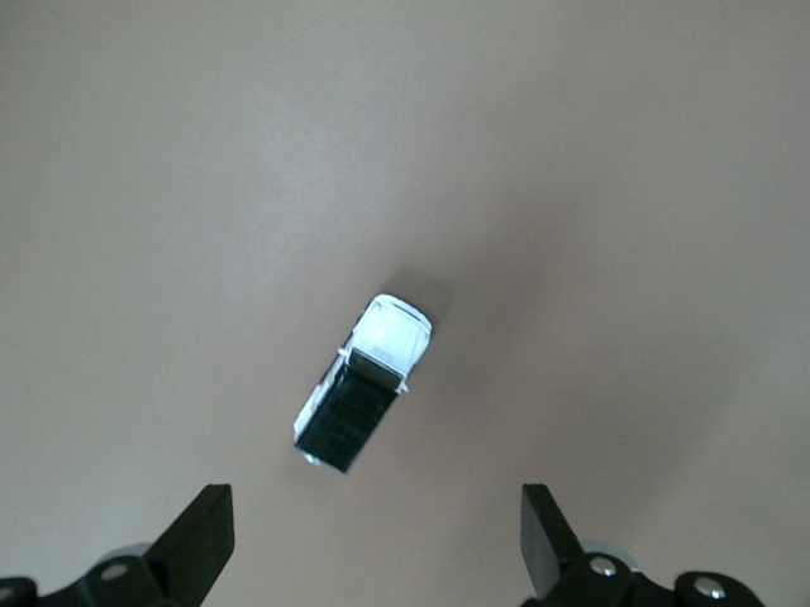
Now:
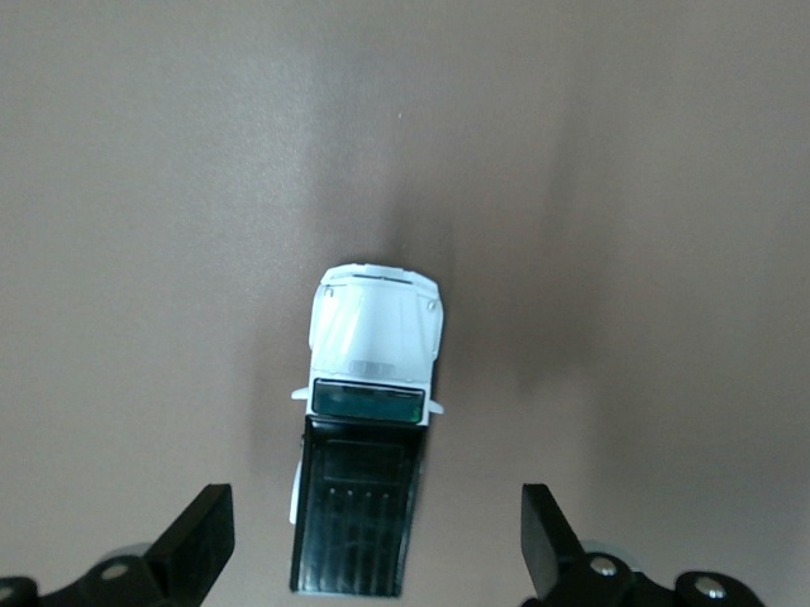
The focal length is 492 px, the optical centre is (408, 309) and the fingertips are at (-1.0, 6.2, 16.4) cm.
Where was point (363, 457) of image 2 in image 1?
[362, 394]
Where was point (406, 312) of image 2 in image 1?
[411, 335]
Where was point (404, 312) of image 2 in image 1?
[410, 334]
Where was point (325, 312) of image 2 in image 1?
[371, 317]
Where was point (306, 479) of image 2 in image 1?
[329, 392]
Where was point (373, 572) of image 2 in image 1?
[339, 455]
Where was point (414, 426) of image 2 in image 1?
[392, 390]
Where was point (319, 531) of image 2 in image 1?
[323, 421]
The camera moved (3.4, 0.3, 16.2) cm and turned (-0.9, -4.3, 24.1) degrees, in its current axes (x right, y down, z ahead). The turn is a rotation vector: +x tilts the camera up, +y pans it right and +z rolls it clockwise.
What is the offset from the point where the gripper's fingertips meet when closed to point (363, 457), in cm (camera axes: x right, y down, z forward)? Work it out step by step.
In image 1: (362, 394)
Lens distortion: small
Without the rotation = (362, 394) rotated by (0.9, 4.3, -24.1) degrees = (435, 390)
Disparity in x = 435 - 363 = 72 px
Pixels from centre = 435 - 408 = 27 px
Depth = (focal length * move right - pixels from centre * move ahead) / disparity = (492 * 3.4 - 27 * 16.2) / 72 = (1672.8 - 437.4) / 72 = 1235.4 / 72 = 17.2 cm
Right of the camera = (x - centre x) * depth / focal length = (363 - 408) * 17.2 / 492 = -1.6 cm
Down from the camera = (y - centre y) * depth / focal length = (457 - 309) * 17.2 / 492 = 5.2 cm
Offset = (right, down, depth) - fingertips = (-1.6, 5.2, 17.2) - (-1.0, 6.2, 16.4) = (-0.6, -1.0, 0.8) cm
Would closing now pinch that exact spot? maybe
